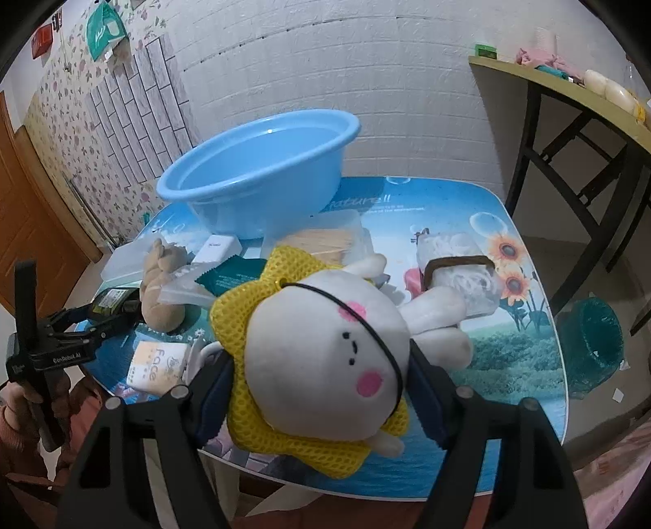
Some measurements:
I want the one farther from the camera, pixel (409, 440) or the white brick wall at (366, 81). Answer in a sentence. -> Of pixel (409, 440) and the white brick wall at (366, 81), the one sitting further away is the white brick wall at (366, 81).
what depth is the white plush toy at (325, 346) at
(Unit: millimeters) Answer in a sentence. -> The depth of the white plush toy at (325, 346) is 80 mm.
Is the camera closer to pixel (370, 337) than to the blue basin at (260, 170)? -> Yes
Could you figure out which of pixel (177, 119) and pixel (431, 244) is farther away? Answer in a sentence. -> Ranking pixel (177, 119) and pixel (431, 244) by depth, the farther comes out as pixel (177, 119).
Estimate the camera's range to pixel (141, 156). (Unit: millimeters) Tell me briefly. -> Pixel (141, 156) appears at a camera distance of 830 mm.
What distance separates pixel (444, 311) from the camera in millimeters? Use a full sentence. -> The distance from the camera to pixel (444, 311) comes out to 104 mm.
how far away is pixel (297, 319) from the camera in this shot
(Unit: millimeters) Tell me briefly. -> Measured from the camera, pixel (297, 319) is 86 mm away.
